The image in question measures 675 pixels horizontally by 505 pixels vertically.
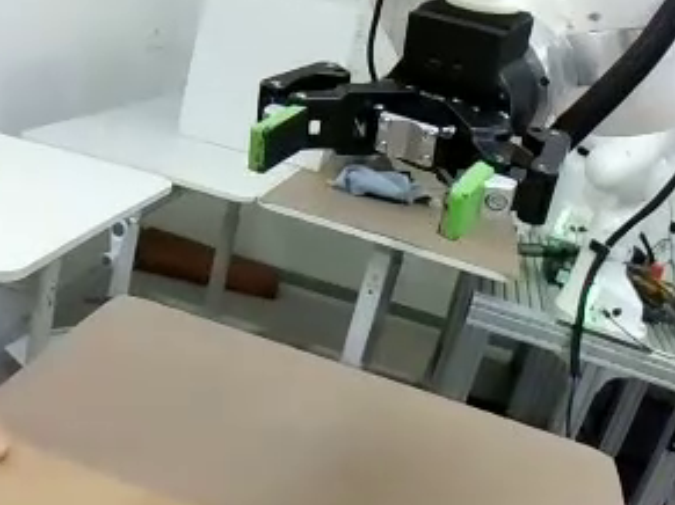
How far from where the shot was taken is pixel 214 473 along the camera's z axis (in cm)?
65.6

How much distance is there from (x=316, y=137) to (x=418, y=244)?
1323mm

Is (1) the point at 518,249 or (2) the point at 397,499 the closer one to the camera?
(2) the point at 397,499

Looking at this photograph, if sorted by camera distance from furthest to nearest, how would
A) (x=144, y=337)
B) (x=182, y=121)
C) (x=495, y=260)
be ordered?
(x=182, y=121) > (x=495, y=260) > (x=144, y=337)

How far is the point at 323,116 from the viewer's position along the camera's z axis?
0.405m

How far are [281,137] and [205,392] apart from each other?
0.442m

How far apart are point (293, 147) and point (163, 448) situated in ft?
1.193

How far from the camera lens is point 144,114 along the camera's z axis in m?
2.271

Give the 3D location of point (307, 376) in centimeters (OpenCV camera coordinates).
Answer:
(-3.0, 12.7, 85.8)

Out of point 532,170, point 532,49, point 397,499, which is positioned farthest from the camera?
point 397,499

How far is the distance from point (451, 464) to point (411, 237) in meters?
1.014

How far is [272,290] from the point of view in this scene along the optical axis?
123.42 inches

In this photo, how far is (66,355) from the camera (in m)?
0.768

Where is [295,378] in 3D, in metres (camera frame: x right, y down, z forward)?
(-0.042, 0.128, 0.851)

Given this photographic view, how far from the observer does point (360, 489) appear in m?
0.689

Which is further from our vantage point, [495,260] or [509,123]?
[495,260]

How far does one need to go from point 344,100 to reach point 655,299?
1.758 metres

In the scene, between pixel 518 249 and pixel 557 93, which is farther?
pixel 518 249

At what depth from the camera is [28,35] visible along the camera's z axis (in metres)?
2.066

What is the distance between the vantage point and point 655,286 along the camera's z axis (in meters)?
2.020

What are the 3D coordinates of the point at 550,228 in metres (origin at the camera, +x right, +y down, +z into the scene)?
(0.584, -0.074, 2.264)

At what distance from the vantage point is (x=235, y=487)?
2.118 feet

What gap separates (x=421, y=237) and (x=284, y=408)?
1.029 metres
